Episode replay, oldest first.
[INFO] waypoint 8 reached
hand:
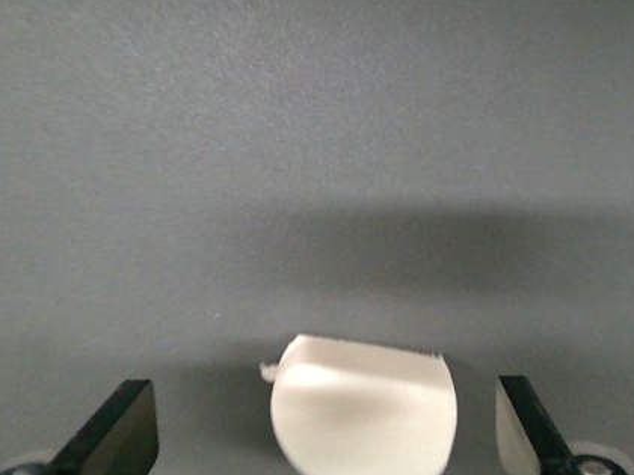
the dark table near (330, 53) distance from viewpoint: 19.8 centimeters
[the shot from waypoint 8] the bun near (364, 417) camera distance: 19.4 centimeters
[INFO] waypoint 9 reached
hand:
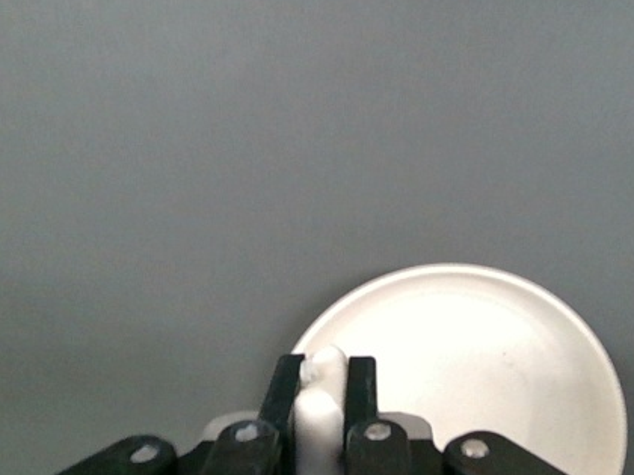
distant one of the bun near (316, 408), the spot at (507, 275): The spot at (507, 275)
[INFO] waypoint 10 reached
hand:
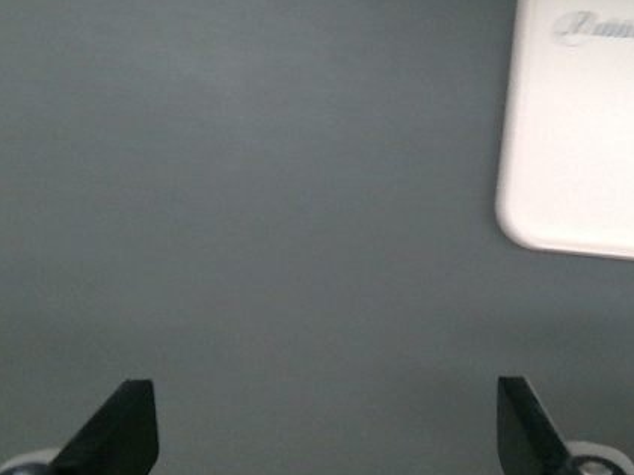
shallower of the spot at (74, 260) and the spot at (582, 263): The spot at (582, 263)
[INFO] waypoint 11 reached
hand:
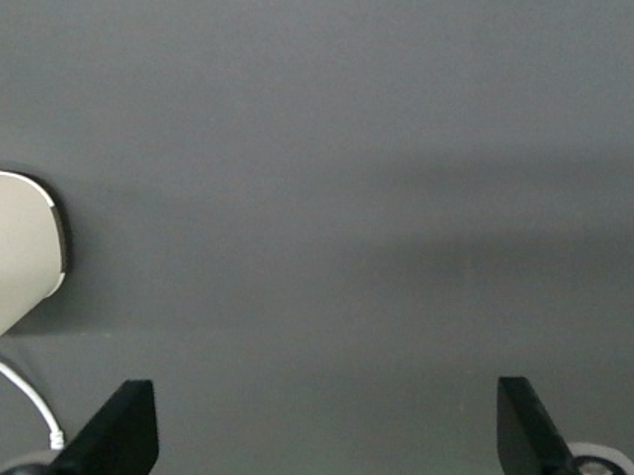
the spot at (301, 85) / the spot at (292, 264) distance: 18.1 centimeters
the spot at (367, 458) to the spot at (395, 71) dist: 43.4 centimeters
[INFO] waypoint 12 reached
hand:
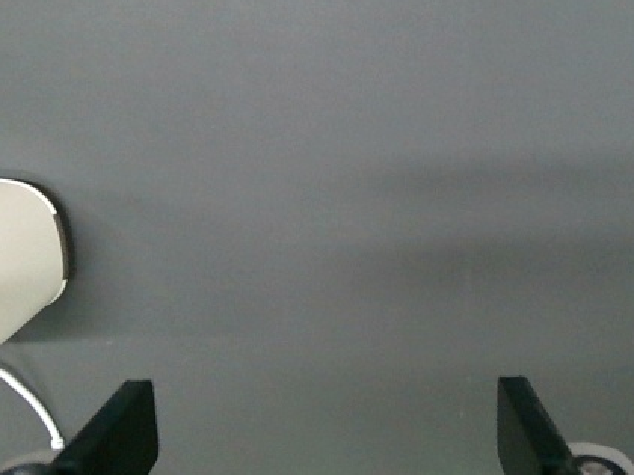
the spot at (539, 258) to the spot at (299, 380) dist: 28.6 centimeters
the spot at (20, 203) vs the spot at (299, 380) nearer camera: The spot at (20, 203)
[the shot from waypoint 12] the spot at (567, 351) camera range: 61.3 centimeters
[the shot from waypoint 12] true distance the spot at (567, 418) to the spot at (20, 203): 60.4 centimeters
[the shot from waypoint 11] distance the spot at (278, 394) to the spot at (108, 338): 19.1 centimeters
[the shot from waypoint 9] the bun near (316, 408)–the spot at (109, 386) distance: 27.0 centimeters
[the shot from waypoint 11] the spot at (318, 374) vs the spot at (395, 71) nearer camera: The spot at (395, 71)
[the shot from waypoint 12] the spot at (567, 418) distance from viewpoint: 64.2 centimeters
